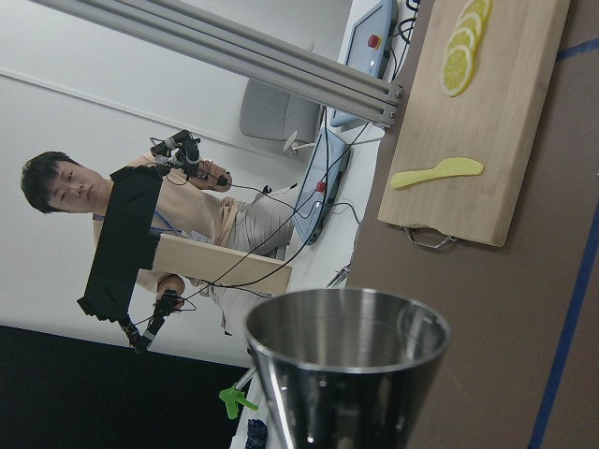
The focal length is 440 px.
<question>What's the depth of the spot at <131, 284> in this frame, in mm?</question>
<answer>1197 mm.</answer>
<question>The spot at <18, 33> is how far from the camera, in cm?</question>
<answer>220.6 cm.</answer>
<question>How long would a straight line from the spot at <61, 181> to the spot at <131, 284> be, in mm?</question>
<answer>639 mm.</answer>
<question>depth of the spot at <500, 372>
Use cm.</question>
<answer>38.4 cm.</answer>
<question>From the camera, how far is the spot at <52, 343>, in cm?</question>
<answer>224.1 cm.</answer>
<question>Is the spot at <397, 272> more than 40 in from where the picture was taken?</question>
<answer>No.</answer>
